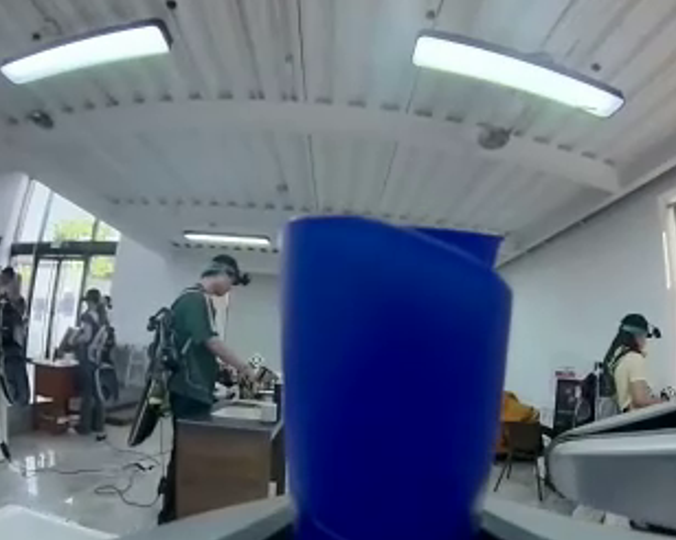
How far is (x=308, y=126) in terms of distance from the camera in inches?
94.55

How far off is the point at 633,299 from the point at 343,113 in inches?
114.82

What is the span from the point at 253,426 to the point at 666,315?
3.070m

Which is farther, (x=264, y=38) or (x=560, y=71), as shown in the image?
(x=264, y=38)

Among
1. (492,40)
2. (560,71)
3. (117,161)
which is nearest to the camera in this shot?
(560,71)

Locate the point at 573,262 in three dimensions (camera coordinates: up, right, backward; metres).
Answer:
(0.170, 2.630, -3.205)

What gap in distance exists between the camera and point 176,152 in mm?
3155

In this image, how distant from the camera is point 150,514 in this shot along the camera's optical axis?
1630mm

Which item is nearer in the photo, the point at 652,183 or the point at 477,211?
the point at 652,183

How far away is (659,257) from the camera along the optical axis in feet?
6.735

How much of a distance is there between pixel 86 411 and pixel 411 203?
4.440 m

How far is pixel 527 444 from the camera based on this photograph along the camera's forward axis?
2.799m

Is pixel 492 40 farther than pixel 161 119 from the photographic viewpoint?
No

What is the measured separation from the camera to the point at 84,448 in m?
2.570

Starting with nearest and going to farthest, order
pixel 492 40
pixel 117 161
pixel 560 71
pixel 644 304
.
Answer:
1. pixel 560 71
2. pixel 492 40
3. pixel 644 304
4. pixel 117 161

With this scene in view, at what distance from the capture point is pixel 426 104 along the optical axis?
88.98 inches

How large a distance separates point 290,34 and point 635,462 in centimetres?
232.6

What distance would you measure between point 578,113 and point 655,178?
1.112 m

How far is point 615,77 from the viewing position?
155.9cm

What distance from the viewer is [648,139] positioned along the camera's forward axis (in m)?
1.906

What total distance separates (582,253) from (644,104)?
1.844 m

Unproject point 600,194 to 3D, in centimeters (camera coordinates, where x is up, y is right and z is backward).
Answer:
(82.7, 246.8, -263.1)

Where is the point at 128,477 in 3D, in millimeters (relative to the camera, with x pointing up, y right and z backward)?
(-1575, -1742, -2140)
